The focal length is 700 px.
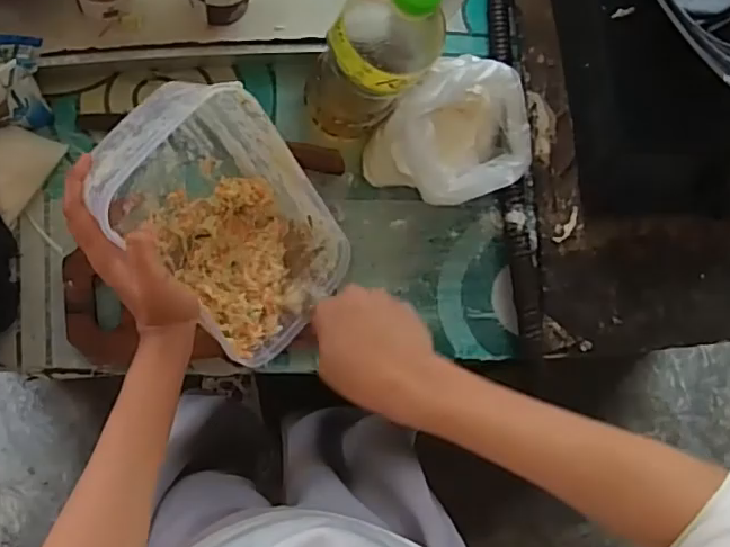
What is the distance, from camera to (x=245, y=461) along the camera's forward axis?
1.245 m

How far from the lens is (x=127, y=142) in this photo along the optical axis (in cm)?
42.5

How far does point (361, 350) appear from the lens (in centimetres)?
42.5

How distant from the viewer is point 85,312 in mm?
565

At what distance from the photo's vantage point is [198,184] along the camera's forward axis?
0.528 m

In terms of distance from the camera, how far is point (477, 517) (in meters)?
1.707

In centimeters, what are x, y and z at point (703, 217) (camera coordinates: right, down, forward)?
(40.3, -5.8, 74.7)

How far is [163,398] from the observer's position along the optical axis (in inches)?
17.12

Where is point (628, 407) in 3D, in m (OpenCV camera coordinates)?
(0.705, 0.352, 1.714)

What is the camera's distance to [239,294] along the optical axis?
530 mm

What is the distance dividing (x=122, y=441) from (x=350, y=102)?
0.356 m

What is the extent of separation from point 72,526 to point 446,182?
378 mm

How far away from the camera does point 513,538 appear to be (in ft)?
5.512

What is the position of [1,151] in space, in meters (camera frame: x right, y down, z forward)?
(-0.310, -0.105, 0.530)
